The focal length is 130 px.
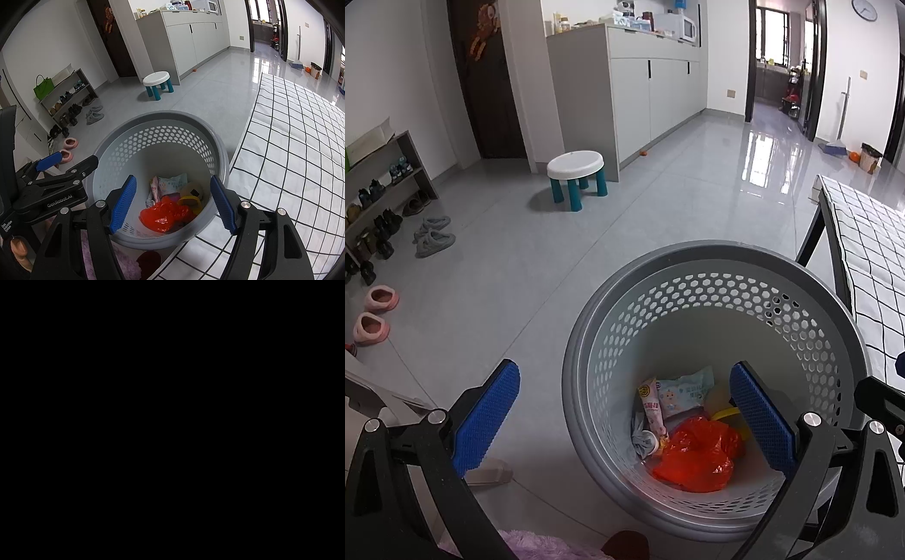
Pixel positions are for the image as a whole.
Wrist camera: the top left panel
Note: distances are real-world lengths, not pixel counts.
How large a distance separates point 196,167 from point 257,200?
19.3cm

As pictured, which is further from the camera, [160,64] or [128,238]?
[160,64]

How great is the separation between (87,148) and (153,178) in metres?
0.96

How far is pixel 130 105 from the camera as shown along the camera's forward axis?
4.179 feet

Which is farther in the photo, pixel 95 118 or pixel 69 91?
pixel 69 91

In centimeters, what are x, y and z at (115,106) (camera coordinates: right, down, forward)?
(-65.8, -46.6, 136.8)

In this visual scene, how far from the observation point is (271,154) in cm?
18.1

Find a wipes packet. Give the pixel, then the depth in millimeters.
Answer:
(173, 183), 409 millimeters

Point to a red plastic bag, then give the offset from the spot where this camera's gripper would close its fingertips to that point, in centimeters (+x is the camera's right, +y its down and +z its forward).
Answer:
[166,213], offset (-1.7, 11.9, 15.4)

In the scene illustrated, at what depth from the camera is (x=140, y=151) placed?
0.34m

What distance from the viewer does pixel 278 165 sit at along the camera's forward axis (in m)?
0.17

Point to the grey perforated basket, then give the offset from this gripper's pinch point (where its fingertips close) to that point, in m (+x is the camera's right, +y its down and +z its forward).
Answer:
(161, 117), offset (-0.028, -0.101, 0.158)

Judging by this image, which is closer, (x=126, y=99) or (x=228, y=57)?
(x=126, y=99)

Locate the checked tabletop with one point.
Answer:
[302, 133]

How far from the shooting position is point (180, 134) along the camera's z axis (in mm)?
302

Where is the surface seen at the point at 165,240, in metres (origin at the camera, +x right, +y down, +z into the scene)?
(-0.010, 0.110, 0.129)

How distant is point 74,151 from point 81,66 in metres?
1.51

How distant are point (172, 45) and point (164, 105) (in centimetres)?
61.5

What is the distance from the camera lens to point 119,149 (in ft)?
0.99

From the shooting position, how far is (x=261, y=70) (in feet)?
4.31

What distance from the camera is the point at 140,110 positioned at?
1.16m
